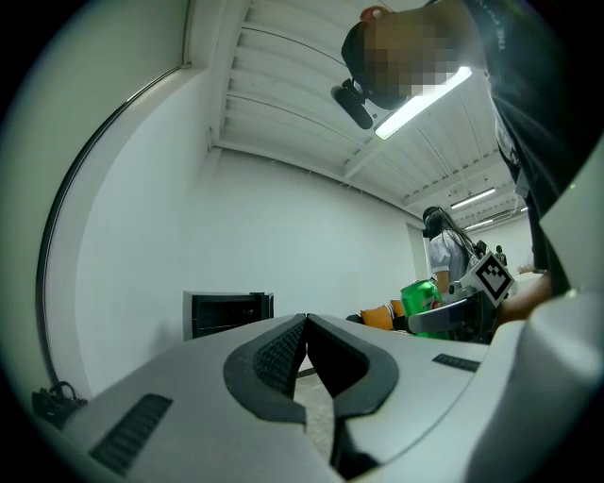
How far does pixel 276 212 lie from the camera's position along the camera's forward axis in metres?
1.68

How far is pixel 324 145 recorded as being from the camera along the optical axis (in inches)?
69.46

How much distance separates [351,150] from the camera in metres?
1.82

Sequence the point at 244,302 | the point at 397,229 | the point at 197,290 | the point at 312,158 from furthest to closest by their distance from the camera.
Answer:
the point at 397,229, the point at 312,158, the point at 197,290, the point at 244,302

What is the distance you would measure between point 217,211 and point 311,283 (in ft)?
4.40

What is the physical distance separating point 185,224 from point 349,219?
215.5 centimetres

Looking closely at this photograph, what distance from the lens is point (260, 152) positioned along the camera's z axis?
1653mm

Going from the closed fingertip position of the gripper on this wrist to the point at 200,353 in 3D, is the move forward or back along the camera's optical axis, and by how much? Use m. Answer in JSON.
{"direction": "back", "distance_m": 0.057}

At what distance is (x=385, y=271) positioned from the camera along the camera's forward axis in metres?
2.22

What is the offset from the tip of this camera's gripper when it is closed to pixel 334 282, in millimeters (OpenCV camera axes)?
(401, 488, 1657)

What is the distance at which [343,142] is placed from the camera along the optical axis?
1700 mm

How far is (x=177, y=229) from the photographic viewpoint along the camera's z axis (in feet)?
3.38

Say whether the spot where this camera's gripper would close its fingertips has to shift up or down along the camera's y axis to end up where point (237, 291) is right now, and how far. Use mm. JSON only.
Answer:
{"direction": "down", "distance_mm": 457}

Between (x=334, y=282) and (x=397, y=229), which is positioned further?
(x=397, y=229)

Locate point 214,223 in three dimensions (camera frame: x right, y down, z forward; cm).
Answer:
(-92.6, -18.5, 135.0)

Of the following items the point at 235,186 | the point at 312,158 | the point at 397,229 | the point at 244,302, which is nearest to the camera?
the point at 244,302

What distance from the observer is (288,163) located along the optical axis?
6.455ft

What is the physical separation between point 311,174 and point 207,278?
1.97 m

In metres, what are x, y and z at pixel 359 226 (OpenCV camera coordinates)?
(0.913, -0.224, 2.211)

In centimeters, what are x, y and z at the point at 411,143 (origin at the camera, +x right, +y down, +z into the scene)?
(158.0, -140.6, 151.7)

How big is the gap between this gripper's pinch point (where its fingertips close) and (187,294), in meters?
0.84

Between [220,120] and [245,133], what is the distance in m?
0.39

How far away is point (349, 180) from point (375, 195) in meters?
0.71

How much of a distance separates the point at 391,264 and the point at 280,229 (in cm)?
207.0

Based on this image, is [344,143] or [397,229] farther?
[397,229]

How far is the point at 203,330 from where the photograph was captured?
1.766 ft

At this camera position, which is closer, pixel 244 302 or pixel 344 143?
pixel 244 302
